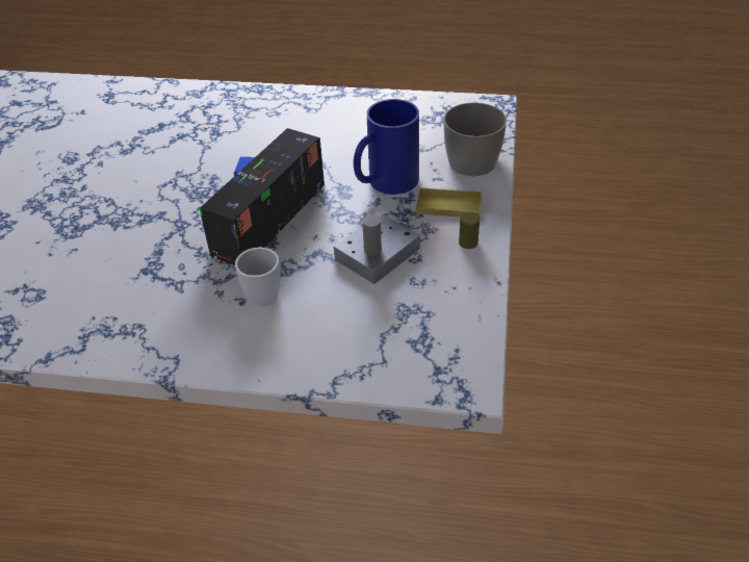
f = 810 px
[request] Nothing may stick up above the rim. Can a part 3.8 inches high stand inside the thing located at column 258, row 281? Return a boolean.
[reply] False
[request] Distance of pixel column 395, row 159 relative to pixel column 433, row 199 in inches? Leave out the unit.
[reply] 2.9
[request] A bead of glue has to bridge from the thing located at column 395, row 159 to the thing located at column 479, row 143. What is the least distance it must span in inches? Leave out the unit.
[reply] 1.6
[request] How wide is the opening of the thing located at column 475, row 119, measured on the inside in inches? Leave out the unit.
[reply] 3.2
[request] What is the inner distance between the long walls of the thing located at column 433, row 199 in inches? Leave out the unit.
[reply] 1.6
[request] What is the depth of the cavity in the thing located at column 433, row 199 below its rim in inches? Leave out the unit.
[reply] 0.3
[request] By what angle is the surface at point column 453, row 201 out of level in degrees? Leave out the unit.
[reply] 1
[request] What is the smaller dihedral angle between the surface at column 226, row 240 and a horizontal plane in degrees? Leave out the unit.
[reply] 90
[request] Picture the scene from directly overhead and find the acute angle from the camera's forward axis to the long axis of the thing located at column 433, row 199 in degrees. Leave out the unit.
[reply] 80
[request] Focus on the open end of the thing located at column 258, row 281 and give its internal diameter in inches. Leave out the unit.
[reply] 1.8
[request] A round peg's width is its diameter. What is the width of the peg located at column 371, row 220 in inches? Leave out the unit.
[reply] 0.9
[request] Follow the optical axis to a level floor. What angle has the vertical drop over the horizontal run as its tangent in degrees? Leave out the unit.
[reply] 44
